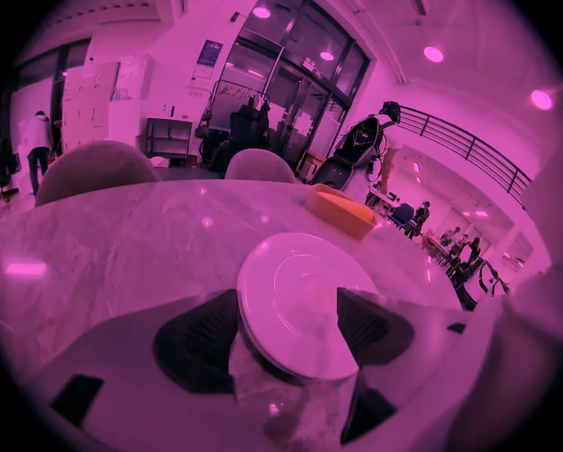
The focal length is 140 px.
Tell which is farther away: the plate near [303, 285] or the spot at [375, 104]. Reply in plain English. Between the plate near [303, 285] and the spot at [375, 104], the greater distance from the camera belongs to the spot at [375, 104].
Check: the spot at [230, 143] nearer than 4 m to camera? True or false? True.
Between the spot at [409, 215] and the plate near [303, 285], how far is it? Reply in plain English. In the real scene, the plate near [303, 285] and the spot at [409, 215] are separated by 3.384 m, point to point.
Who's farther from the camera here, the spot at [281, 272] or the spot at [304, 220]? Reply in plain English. Of the spot at [281, 272] and the spot at [304, 220], the more distant from the viewpoint is the spot at [304, 220].
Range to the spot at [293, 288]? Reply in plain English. From the lens, the spot at [293, 288] is about 0.137 m away.
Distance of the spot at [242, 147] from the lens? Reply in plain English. The camera is separated from the spot at [242, 147] by 1.872 m.
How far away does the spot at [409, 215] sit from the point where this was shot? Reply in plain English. Along the camera's viewing axis, the spot at [409, 215] is 2.246 m out.
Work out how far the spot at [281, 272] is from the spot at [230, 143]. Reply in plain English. The distance separating the spot at [281, 272] and the spot at [230, 143] is roughly 2.079 m.
